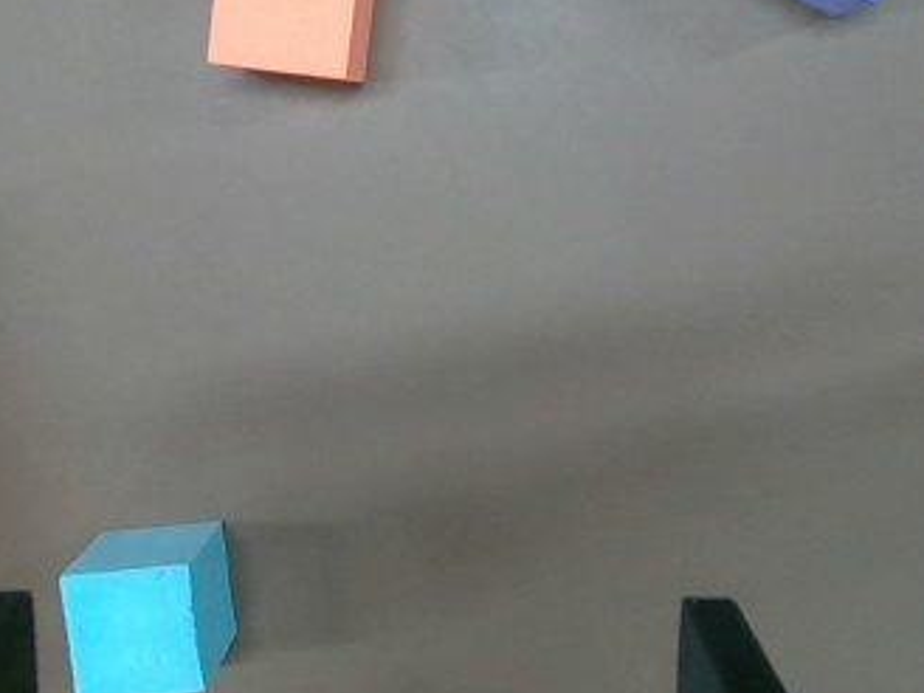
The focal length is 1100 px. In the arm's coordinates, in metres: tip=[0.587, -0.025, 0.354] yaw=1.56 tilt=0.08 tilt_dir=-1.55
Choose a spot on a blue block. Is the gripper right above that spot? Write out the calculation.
Blue block: pixel (145, 598)
Where the gripper would land: (469, 269)
Error right in the image ≈ -0.143 m
Error up in the image ≈ -0.138 m
Image right, in the arm's axes = (cos(yaw), sin(yaw)) = (cos(1.56), sin(1.56)) = (0.011, 1.000)
Image up, in the arm's axes = (-sin(yaw), cos(yaw)) = (-1.000, 0.011)
Move = error right × image right + error up × image up = -0.143 × (0.011, 1.000) + (-0.138) × (-1.000, 0.011) = (0.136, -0.145) m
Target = tip + move = (0.587, -0.025) + (0.136, -0.145) = (0.723, -0.170) m
Distance to move = √(0.136² + (-0.145)²) = 0.199 m
Lined up (within 0.02 m)? 0.199 ≥ 0.02, so no
